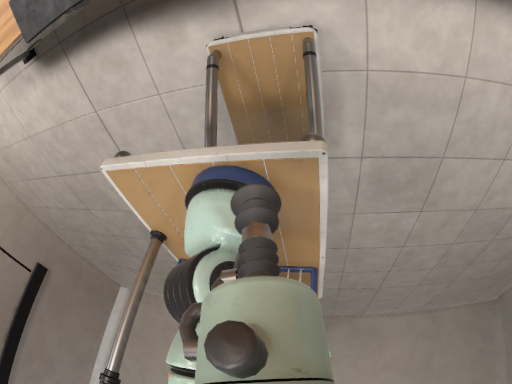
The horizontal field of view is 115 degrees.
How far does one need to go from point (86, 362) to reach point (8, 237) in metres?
3.283

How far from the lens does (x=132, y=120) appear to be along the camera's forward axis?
5.250 feet

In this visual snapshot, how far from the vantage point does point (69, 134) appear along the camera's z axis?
5.846ft

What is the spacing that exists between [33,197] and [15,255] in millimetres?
1206

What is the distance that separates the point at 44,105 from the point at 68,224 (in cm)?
246.8

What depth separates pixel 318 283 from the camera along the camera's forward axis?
2.476 ft

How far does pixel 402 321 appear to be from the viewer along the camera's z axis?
3.938 metres

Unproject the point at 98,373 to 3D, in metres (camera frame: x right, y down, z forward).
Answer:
(-3.690, 4.252, 4.119)

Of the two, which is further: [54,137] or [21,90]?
[54,137]

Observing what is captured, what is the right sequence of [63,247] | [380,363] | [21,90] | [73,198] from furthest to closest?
[63,247], [380,363], [73,198], [21,90]

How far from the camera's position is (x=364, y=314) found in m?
4.233

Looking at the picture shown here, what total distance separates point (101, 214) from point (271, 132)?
2.511m

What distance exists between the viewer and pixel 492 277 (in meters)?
2.664

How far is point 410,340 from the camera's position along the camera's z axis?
3.641m

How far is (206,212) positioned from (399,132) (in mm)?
1406

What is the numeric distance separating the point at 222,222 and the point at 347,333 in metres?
4.889

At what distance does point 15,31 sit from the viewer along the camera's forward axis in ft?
1.282

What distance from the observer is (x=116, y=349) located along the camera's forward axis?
0.446 m

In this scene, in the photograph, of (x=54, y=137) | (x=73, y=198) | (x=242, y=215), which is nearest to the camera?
(x=242, y=215)

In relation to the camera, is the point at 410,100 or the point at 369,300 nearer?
the point at 410,100

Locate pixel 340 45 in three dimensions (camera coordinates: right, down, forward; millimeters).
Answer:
(408, -708, 1051)

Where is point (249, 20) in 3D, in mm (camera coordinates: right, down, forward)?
(-31, -817, 1030)

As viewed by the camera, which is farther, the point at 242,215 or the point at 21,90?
the point at 21,90
